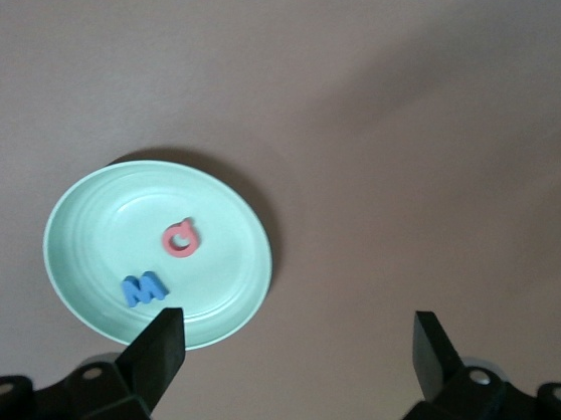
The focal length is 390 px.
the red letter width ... 33 millimeters
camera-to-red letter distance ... 362 millimeters
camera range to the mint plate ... 358 millimeters
